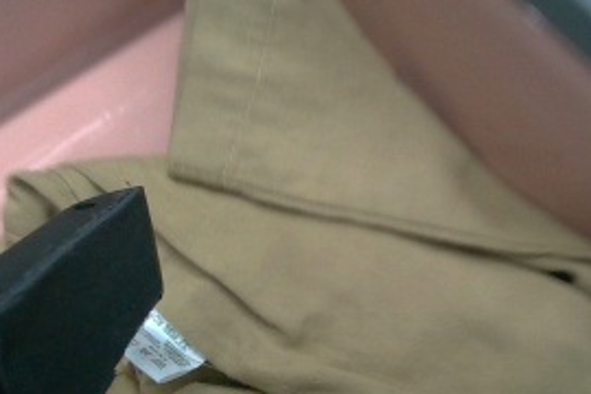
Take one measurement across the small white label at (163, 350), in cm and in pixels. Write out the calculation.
Physical span ≈ 1.3 cm
Edges: (142, 371), (180, 335)
Apparent span = sqrt((180 - 142)^2 + (371 - 335)^2) = 52 px
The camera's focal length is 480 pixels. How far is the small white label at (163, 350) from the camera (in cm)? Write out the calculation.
Depth = focal length * physical span / apparent span = 480 * 1.3 / 52 = 12.0 cm
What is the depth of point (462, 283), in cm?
12.2
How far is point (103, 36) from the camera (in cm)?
17.8
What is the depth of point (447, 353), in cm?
11.4
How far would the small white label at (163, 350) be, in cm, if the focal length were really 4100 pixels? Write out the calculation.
Depth = focal length * physical span / apparent span = 4100 * 1.3 / 52 = 102.5 cm
